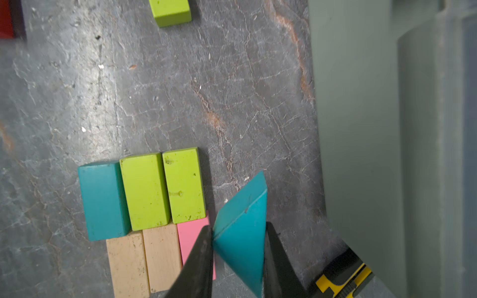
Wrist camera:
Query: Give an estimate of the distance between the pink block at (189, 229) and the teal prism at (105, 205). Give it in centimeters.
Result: Around 7.3 centimeters.
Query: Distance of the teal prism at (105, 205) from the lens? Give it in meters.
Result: The depth is 0.140 meters.
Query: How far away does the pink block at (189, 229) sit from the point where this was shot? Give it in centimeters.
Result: 15.4 centimeters.
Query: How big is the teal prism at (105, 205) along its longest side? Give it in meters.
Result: My estimate is 0.062 meters.
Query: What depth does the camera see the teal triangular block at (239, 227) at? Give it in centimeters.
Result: Estimated at 8.0 centimeters.
